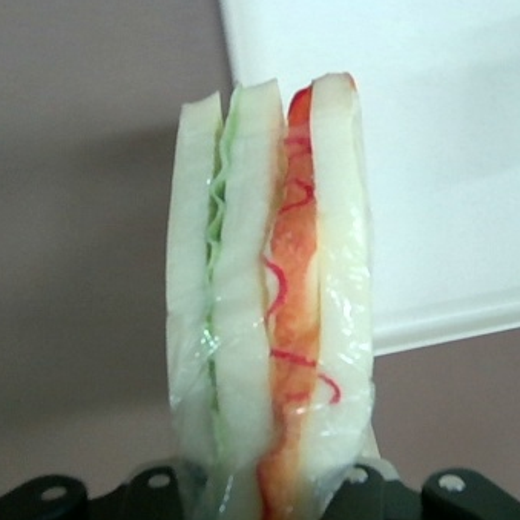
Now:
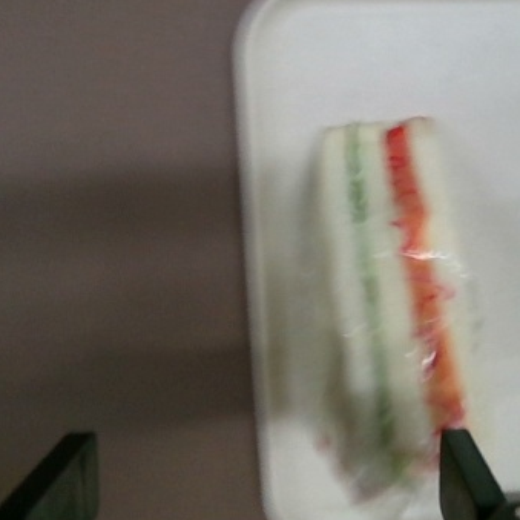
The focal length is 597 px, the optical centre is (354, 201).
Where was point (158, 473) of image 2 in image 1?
hidden
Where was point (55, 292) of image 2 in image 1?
[58, 146]
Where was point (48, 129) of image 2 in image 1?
out of view
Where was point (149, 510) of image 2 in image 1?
hidden
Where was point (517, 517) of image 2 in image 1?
on the gripper
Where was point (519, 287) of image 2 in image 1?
[486, 111]
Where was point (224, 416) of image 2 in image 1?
hidden
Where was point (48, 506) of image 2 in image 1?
on the gripper
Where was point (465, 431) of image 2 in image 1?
on the gripper
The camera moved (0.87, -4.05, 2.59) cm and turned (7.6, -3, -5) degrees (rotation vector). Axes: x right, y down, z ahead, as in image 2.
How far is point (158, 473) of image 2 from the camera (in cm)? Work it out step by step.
In image 1: hidden, so can't triangulate
Depth by eye ≈ 28.2 cm
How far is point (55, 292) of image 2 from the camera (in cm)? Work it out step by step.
In image 1: (58, 146)
Lens distortion: small
Corrected for the turn = (58, 146) rotated by (-7.6, 3, 5) degrees = (100, 202)
Shift in y = 202 − 292 = -90 px
Pixels from centre = 202 − 201 = 1 px
Depth = (focal length × move down − pixels from centre × move ahead) ÷ shift = (597 × (-4.05) − 1 × 2.59) ÷ (-90) = (-2417.85 − 2.59) ÷ (-90) = -2420.44 ÷ (-90) = 26.9 cm
